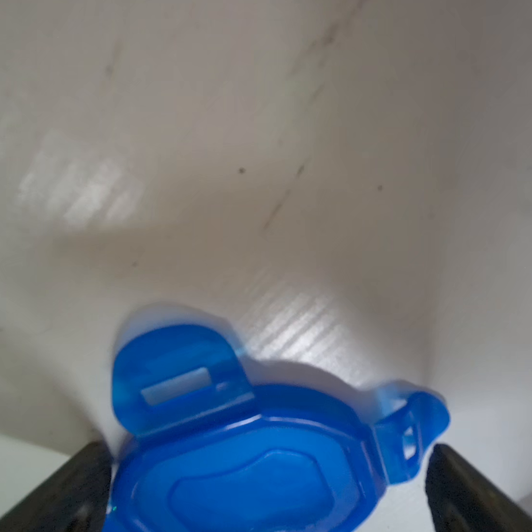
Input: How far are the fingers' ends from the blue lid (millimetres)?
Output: 5
